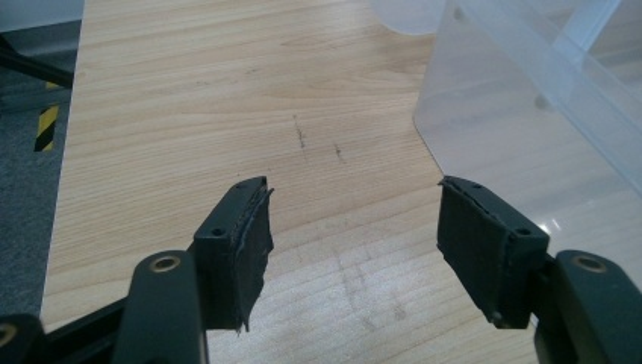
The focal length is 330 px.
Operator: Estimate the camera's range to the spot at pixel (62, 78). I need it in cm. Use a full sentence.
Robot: Along the camera's viewing axis, the spot at pixel (62, 78) is 102.1 cm out.
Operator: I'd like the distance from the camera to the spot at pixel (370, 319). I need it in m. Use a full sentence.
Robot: In camera coordinates, the spot at pixel (370, 319) has a depth of 0.158 m.
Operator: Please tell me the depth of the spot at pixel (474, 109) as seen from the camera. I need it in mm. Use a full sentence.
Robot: The spot at pixel (474, 109) sits 160 mm from the camera.
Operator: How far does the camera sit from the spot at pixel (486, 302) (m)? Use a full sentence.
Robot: Looking through the camera, the spot at pixel (486, 302) is about 0.080 m away.
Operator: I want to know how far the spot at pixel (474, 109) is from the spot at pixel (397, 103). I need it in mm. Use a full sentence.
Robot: The distance from the spot at pixel (474, 109) to the spot at pixel (397, 103) is 80 mm.
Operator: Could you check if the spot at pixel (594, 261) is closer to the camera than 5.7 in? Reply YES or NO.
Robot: YES
